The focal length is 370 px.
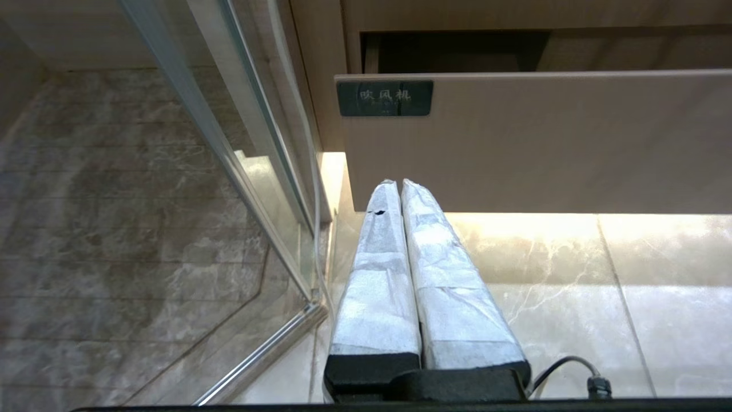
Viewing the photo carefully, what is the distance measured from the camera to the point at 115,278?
0.571m

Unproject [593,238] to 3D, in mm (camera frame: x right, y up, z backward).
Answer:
(363, -49, -594)

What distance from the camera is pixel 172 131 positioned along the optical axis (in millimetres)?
739

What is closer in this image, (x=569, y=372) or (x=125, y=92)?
(x=569, y=372)

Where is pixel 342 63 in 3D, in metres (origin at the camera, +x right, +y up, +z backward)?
(-0.032, 0.165, -0.417)

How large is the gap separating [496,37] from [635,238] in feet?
1.368

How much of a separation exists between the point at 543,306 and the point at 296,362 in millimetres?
367

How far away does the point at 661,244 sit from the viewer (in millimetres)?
581

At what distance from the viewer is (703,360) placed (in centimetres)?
49.4

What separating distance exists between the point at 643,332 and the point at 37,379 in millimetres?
857

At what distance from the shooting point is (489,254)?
23.30 inches

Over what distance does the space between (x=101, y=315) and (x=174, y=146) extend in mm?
333

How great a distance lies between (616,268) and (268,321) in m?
0.537

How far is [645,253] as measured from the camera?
0.576 meters

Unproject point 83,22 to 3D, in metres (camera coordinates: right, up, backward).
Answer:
(-0.589, 0.381, -0.739)

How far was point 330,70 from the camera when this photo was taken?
0.426 m

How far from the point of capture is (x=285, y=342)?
0.517m

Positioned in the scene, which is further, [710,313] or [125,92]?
[125,92]

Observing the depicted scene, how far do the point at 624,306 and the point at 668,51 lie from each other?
0.348 meters

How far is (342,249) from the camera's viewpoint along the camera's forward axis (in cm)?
62.0
